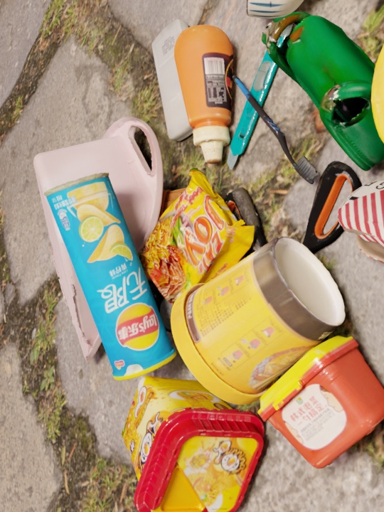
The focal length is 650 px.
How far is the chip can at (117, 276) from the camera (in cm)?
69.1
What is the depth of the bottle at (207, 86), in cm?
72.9
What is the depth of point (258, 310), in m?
0.516
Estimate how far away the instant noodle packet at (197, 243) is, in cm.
68.9
